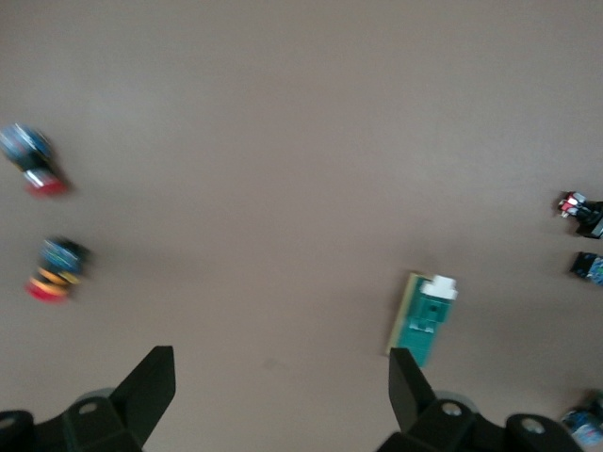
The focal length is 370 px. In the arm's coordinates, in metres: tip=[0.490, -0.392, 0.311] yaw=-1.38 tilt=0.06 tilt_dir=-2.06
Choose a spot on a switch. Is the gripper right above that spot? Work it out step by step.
Switch: pixel (423, 317)
Spot straight below the gripper: (285, 246)
Gap right in the image ≈ 0.172 m
Gap up in the image ≈ -0.088 m
Image right, in the arm's axes = (cos(yaw), sin(yaw)) = (cos(-1.38), sin(-1.38)) = (0.190, -0.982)
Image up, in the arm's axes = (-sin(yaw), cos(yaw)) = (0.982, 0.190)
Move = gap right · image right + gap up · image up = 0.172 · (0.190, -0.982) + (-0.088) · (0.982, 0.190) = (-0.054, -0.186) m
Goal = tip + move = (0.490, -0.392) + (-0.054, -0.186) = (0.436, -0.578) m
Length of the move = √((-0.054)² + (-0.186)²) = 0.194 m
Lined up (within 0.02 m)? 0.194 ≥ 0.02, so no
